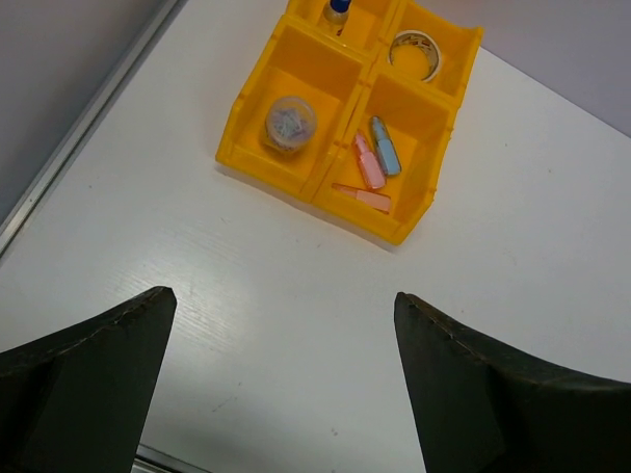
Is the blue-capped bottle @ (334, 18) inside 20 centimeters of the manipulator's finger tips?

No

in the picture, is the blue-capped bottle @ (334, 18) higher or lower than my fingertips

Higher

